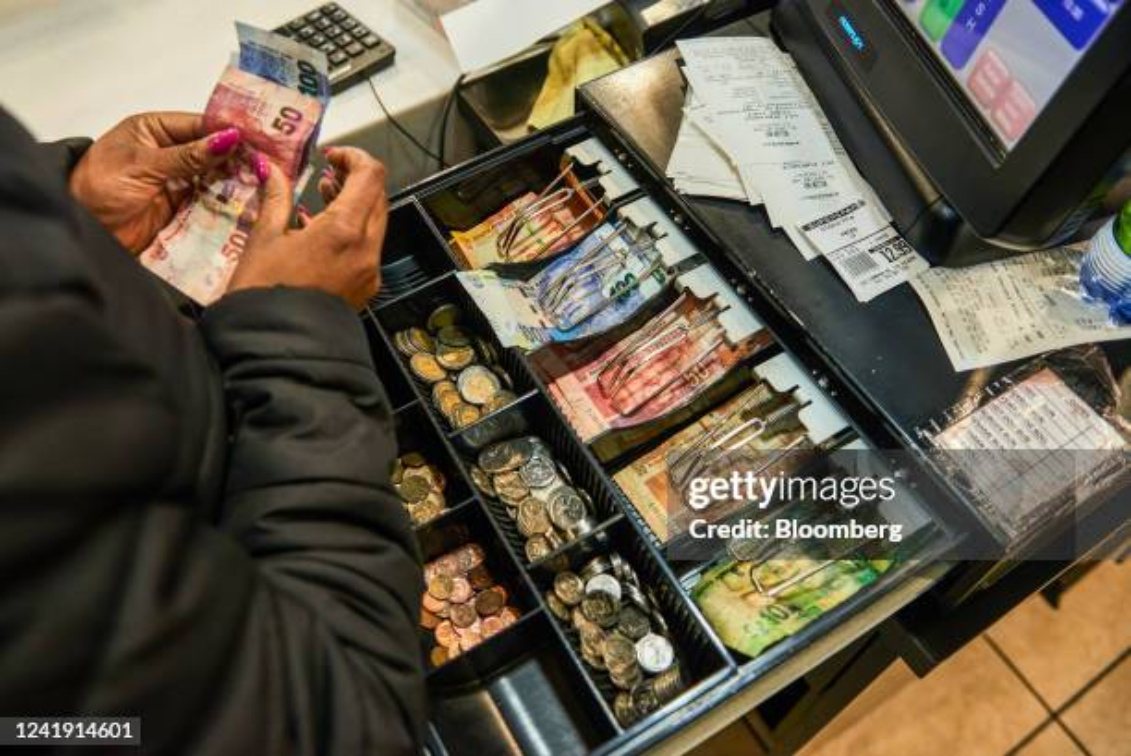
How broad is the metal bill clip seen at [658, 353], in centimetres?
roughly 4.1 centimetres
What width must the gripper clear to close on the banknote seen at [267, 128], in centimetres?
roughly 5.9 centimetres
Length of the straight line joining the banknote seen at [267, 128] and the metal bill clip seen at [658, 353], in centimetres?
roughly 26.6 centimetres
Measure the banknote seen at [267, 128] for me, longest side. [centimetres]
roughly 15.1 centimetres
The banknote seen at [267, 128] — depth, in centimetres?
roughly 63.6 centimetres
